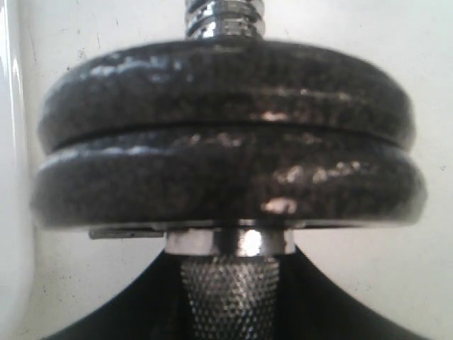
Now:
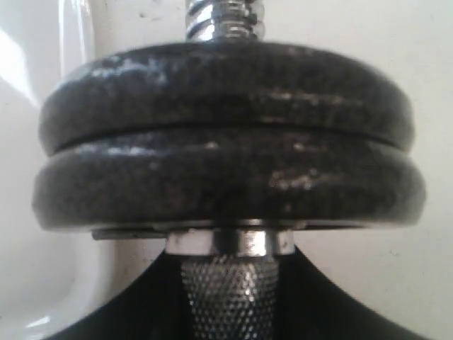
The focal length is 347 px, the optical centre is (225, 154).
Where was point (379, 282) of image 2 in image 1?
hidden
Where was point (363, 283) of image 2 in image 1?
hidden
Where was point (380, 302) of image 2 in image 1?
hidden
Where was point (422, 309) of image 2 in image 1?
hidden
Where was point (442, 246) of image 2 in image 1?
[325, 245]
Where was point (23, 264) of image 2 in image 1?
out of view
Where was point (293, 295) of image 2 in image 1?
on the gripper
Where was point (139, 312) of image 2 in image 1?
on the gripper
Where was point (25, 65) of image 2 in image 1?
out of view
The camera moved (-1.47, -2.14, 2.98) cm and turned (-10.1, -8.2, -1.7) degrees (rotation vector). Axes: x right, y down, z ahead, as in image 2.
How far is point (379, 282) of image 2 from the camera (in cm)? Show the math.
Match in image 1: hidden, so can't triangulate
Depth: about 14.8 cm
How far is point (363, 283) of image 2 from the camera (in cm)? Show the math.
Match in image 1: hidden, so can't triangulate
Depth: about 14.9 cm
